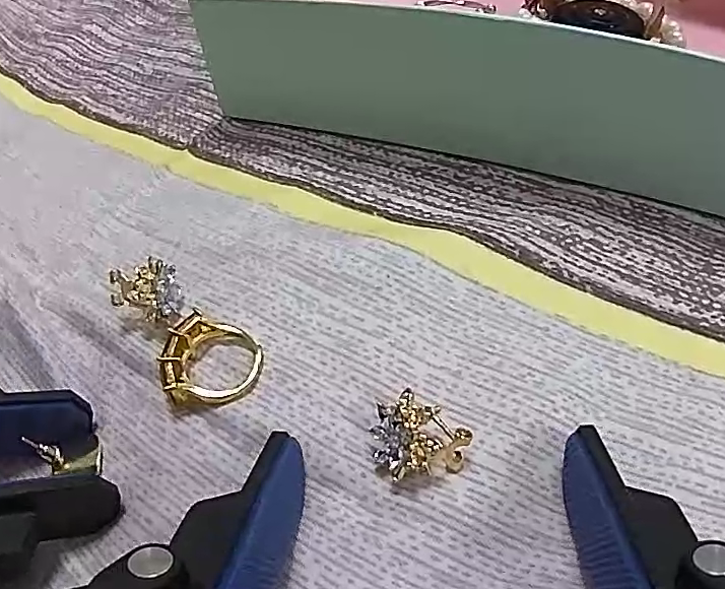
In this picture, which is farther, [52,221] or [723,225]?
[52,221]

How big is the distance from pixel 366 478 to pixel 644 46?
0.117 meters

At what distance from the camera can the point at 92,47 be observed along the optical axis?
272mm

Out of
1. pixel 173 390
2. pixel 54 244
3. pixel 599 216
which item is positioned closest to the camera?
pixel 173 390

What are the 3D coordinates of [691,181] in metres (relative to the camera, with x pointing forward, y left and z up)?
(0.150, -0.088, 0.031)

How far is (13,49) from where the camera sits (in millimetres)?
279

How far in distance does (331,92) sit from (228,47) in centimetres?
4.0

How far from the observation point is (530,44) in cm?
14.4

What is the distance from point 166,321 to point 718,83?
14.8 centimetres

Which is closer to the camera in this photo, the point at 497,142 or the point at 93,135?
the point at 497,142

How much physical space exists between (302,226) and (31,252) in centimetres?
9.0

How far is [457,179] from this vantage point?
178 mm

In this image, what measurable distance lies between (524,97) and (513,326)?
0.063m

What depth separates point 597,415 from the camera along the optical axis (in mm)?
122

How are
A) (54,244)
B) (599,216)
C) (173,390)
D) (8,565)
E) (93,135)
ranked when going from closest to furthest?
(8,565)
(173,390)
(599,216)
(54,244)
(93,135)

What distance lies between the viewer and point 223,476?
0.406 ft

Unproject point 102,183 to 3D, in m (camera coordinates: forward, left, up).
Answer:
(0.200, 0.091, 0.037)

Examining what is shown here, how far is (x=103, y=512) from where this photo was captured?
0.385 ft

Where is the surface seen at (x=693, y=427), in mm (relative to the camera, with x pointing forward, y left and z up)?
(116, -69, -29)

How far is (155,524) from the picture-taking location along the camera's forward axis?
0.388 feet

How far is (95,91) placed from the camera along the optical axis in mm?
244

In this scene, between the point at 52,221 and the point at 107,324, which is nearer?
the point at 107,324

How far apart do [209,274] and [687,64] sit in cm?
13.3
